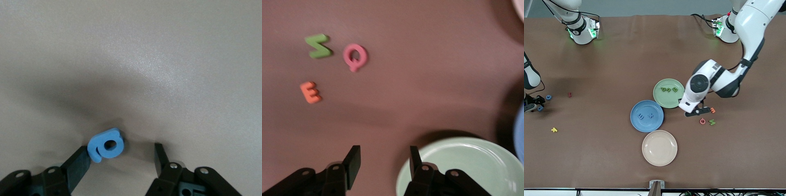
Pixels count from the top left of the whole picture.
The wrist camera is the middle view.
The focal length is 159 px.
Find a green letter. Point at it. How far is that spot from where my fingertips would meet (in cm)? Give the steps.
Where the fingertips would meet: pixel (384, 159), depth ≈ 16.4 cm
Green letter: pixel (318, 45), depth ≈ 22.9 cm
Forward = object depth - fingertip depth = 22.9 - 16.4 = 6.5 cm
Right of the fingertips ≈ -10.0 cm
Down from the fingertips ≈ -14.1 cm
Straight-line distance = √(forward² + right² + down²) = √(6.5² + (-10.0)² + (-14.1)²) = 18.5 cm
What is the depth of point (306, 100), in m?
0.26
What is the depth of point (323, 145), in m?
0.28
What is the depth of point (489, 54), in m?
0.21
